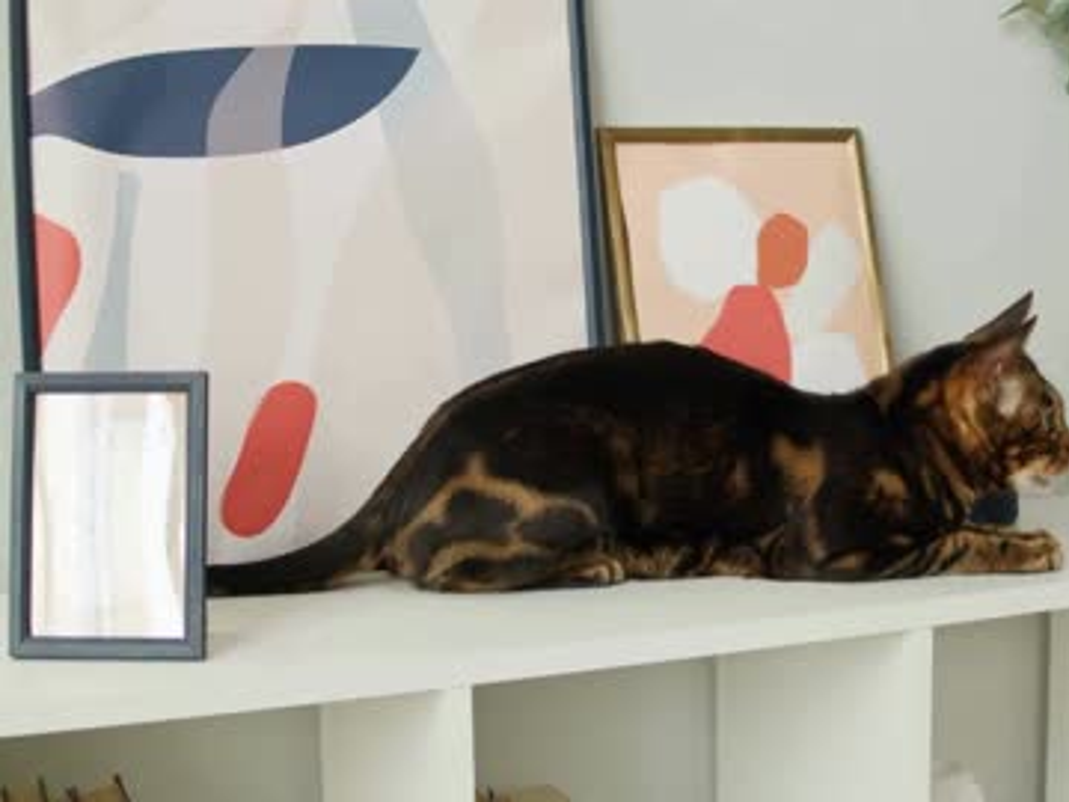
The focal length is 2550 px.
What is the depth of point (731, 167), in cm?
191.2
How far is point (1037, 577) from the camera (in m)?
1.76
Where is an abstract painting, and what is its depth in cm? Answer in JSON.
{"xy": [749, 248], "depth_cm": 191.8}
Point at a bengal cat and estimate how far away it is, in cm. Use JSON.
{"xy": [702, 476], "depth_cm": 171.6}
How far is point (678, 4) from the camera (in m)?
1.89
